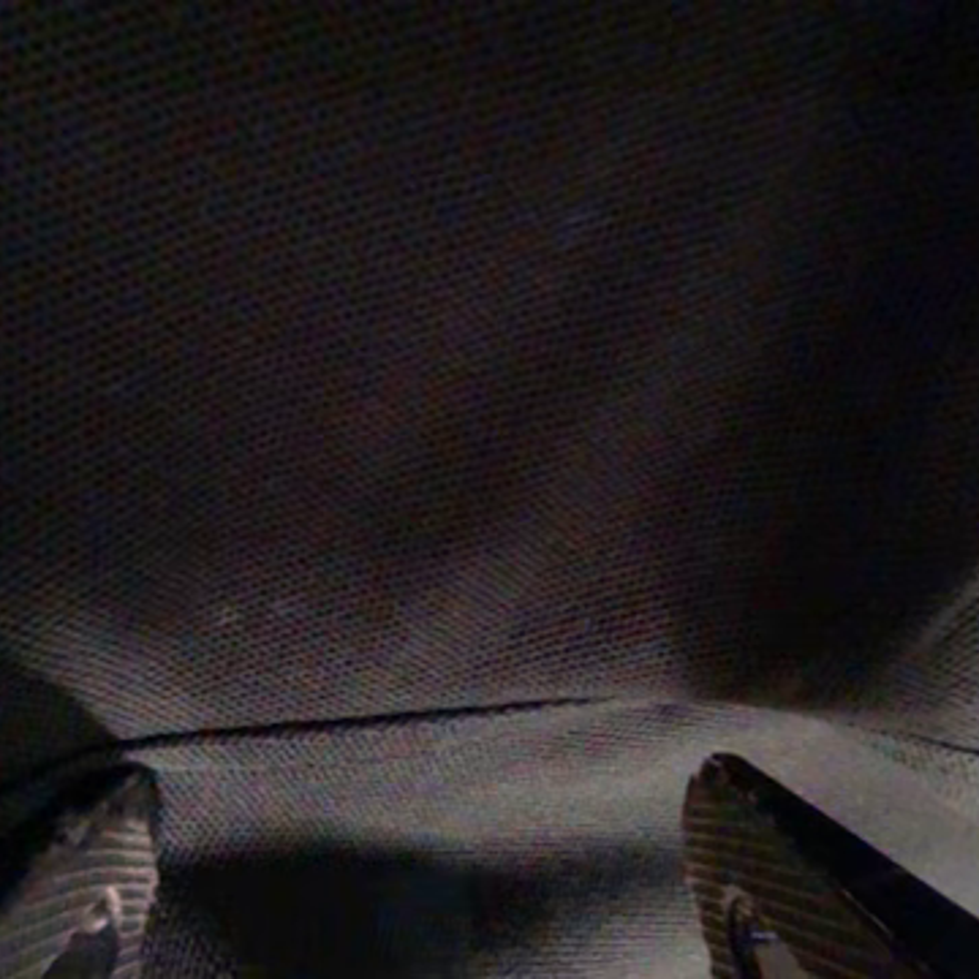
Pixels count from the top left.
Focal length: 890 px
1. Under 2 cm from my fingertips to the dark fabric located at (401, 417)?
No
